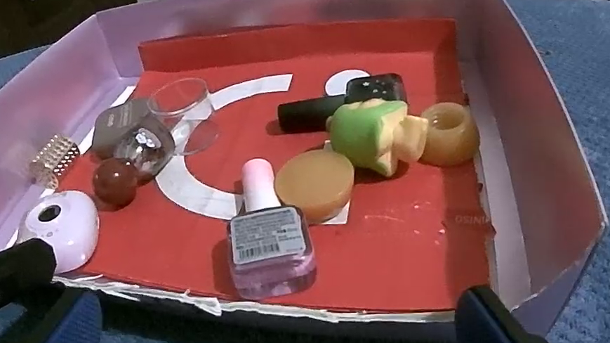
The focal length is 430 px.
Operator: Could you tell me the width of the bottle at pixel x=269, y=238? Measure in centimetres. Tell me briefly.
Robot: roughly 3 cm
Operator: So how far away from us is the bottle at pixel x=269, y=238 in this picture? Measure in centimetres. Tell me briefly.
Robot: 17 cm or so.
